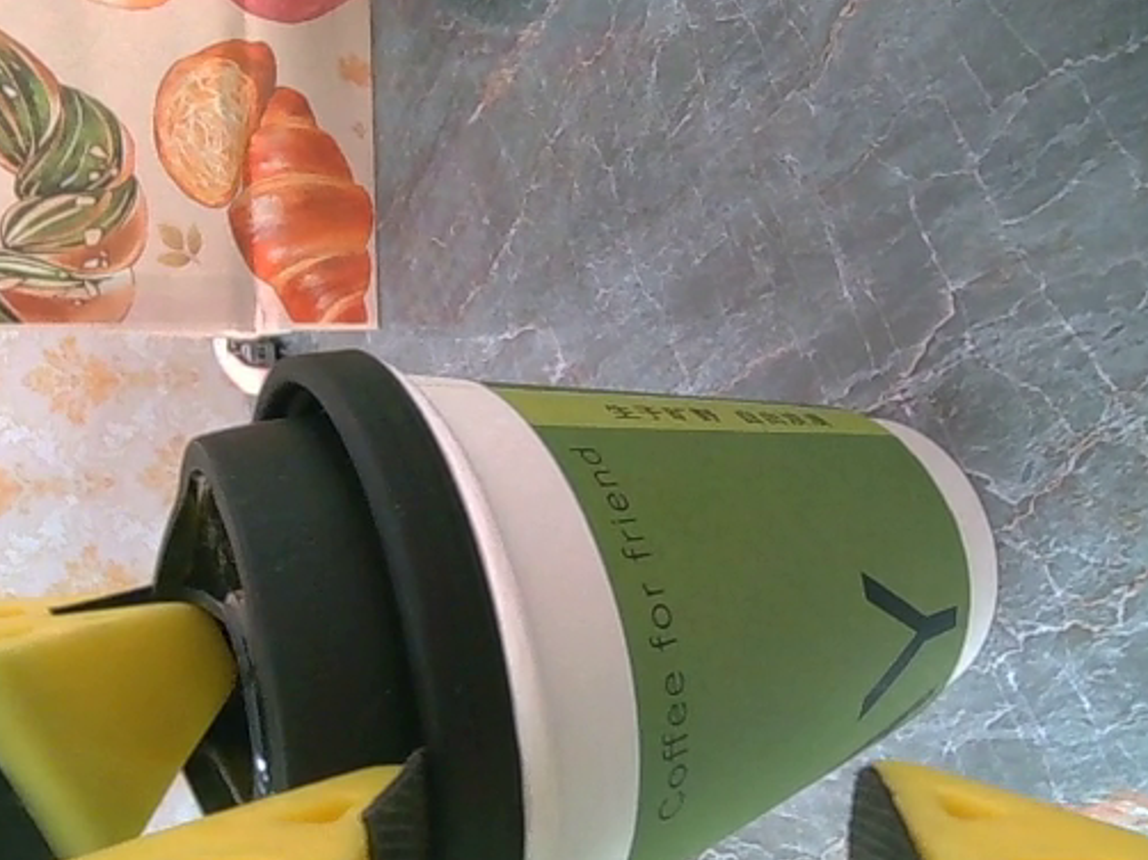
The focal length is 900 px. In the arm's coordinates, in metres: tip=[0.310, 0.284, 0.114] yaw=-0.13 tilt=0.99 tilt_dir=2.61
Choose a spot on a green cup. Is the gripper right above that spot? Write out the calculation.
Green cup: at (771, 611)
Going straight down, the gripper lands at: (1121, 634)
Offset right in the image ≈ -0.014 m
Offset up in the image ≈ 0.012 m
Image right, in the arm's axes = (cos(yaw), sin(yaw)) = (cos(-0.13), sin(-0.13)) = (0.992, -0.130)
Image up, in the arm's axes = (-sin(yaw), cos(yaw)) = (0.130, 0.992)
Move = offset right × image right + offset up × image up = -0.014 × (0.992, -0.130) + 0.012 × (0.130, 0.992) = (-0.012, 0.014) m
Goal = tip + move = (0.310, 0.284) + (-0.012, 0.014) = (0.298, 0.298) m
Distance to move = √((-0.012)² + 0.014²) = 0.018 m
Lined up (within 0.02 m)? 0.018 < 0.02, so yes
